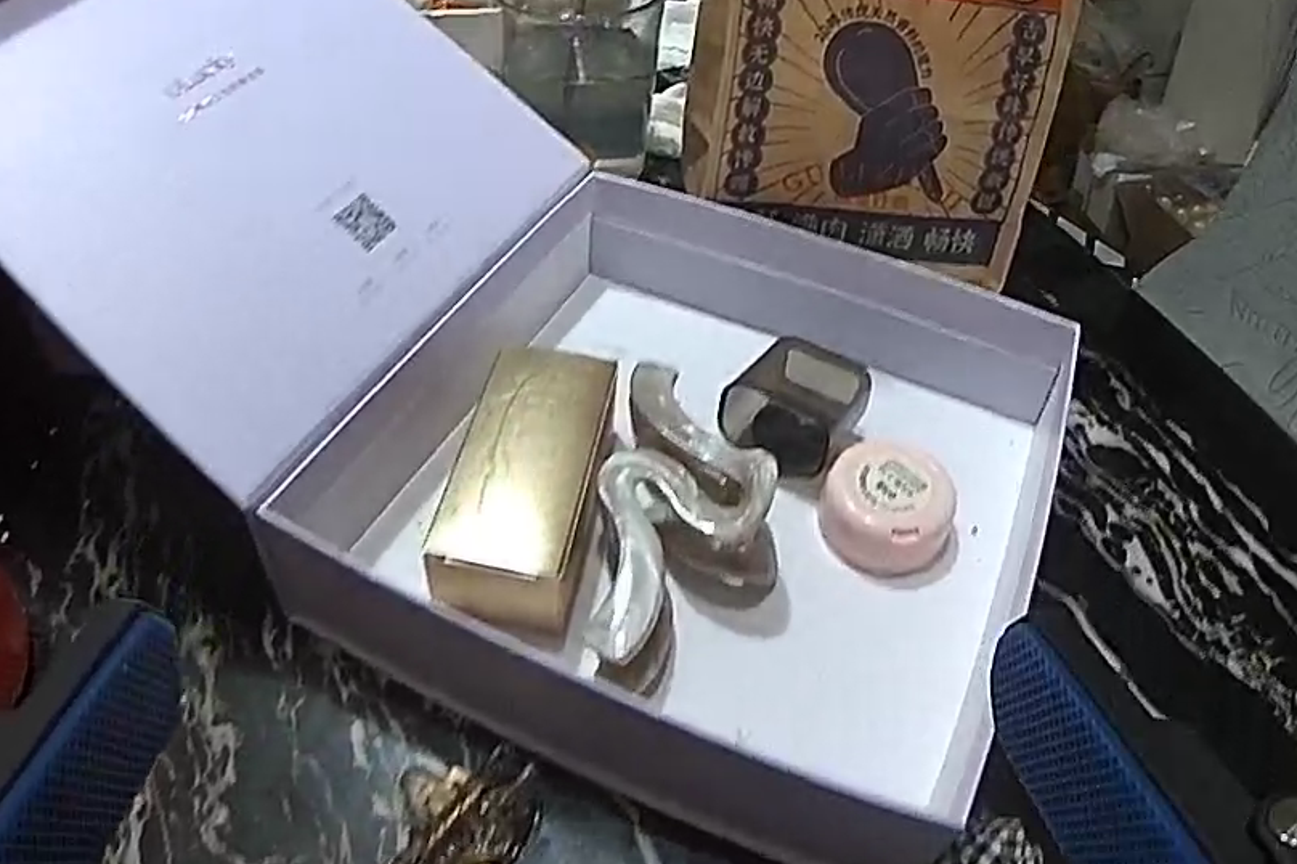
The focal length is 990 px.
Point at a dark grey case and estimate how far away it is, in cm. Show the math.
Pixel: (800, 403)
Edge pixels: (744, 369), (853, 441)
Size in pixels = sqrt((853 - 744)**2 + (441 - 369)**2) = 131 px
Actual size ~ 4.8 cm
Distance from the camera = focal length * actual size / size in pixels = 990 * 4.8 / 131 = 36.3 cm
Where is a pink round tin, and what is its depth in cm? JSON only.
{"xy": [888, 508], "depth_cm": 32.5}
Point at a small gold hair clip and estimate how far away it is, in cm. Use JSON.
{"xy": [463, 845], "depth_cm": 23.9}
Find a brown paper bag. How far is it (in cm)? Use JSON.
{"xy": [888, 42], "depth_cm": 37.4}
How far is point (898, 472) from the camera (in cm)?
33.7
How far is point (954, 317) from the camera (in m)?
0.378
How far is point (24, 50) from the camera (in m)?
0.314
